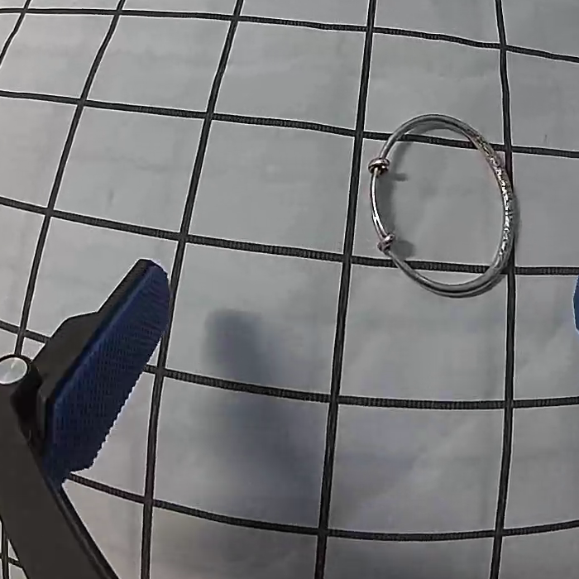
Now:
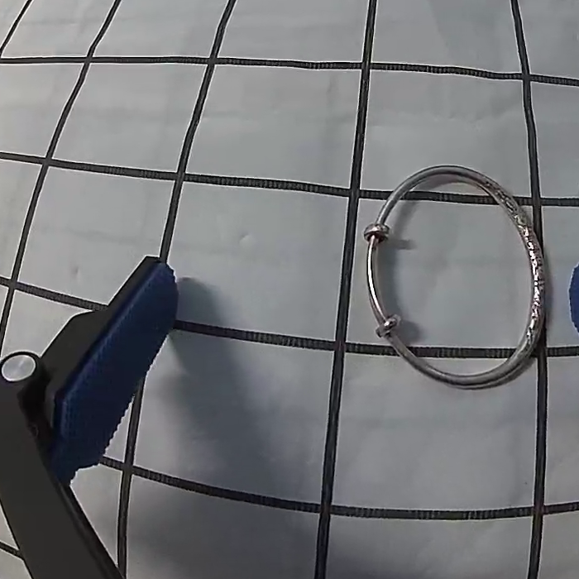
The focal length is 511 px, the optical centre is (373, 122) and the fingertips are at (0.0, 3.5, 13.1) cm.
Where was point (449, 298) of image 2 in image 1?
[436, 221]
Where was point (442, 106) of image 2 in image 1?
[432, 66]
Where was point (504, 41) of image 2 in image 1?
[486, 16]
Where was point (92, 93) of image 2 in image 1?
[124, 39]
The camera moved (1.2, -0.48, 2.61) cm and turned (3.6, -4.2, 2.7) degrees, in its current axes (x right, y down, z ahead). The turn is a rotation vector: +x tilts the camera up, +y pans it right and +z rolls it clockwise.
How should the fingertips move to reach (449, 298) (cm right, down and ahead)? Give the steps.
In image 1: (436, 221)
Lens distortion: too large to triangulate
Depth ≈ 11.1 cm
Right of the camera ≈ 1.8 cm
Down from the camera ≈ 4.0 cm
From the fingertips = (right, down, depth) − fingertips = (1.8, 4.0, 11.1) − (0.0, 3.5, 13.1) = (1.8, 0.5, -2.0) cm
Would the fingertips close on that exact spot? yes
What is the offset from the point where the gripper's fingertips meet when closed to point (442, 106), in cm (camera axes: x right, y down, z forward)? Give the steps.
In image 1: (432, 66)
Lens distortion: small
Without the rotation = (432, 66) rotated by (-3.6, 4.2, -2.7) degrees = (468, 94)
Shift in x = 468 − 442 = 26 px
Pixels from centre = 468 − 373 = 95 px
Depth = (focal length × move right − pixels from centre × move ahead) / shift = (511 × 1.2 − 95 × 2.61) / 26 = (613.2 − 247.95) / 26 = 365.25 / 26 = 14.0 cm
Right of the camera = (x − centre x) × depth / focal length = (442 − 373) × 14.0 / 511 = 1.9 cm
Down from the camera = (y − centre y) × depth / focal length = (106 − 122) × 14.0 / 511 = -0.4 cm
From the fingertips = (right, down, depth) − fingertips = (1.9, -0.4, 14.0) − (0.0, 3.5, 13.1) = (1.9, -3.9, 0.9) cm
Would the fingertips close on that exact spot? no
